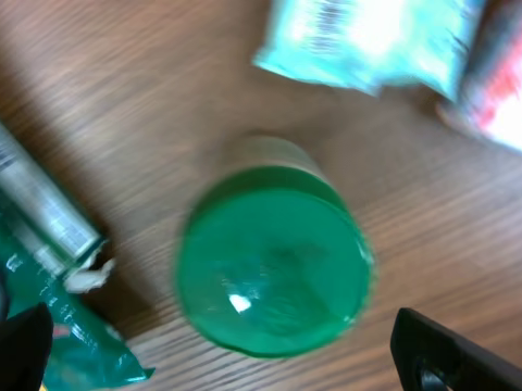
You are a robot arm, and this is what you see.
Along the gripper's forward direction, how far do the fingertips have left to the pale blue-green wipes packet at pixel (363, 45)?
8.0 cm
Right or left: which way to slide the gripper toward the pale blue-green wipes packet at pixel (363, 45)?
right
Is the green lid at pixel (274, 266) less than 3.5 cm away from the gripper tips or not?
yes
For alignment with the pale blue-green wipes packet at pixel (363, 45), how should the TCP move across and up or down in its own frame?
5.6 cm to the right, 6.7 cm up
